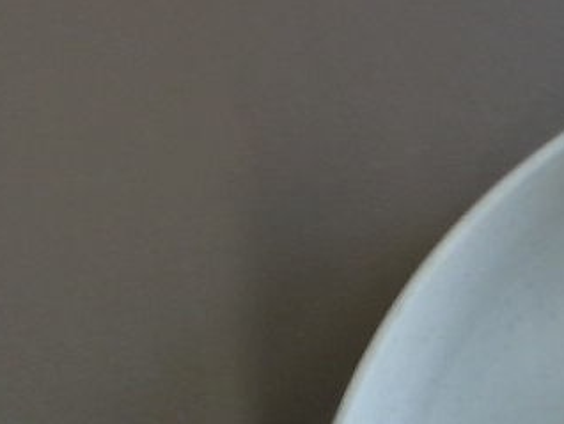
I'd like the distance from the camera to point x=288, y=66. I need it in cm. 16.0 centimetres
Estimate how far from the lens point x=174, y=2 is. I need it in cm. 16.0 centimetres
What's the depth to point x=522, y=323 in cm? 15.3 centimetres
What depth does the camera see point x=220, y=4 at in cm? 16.0 centimetres
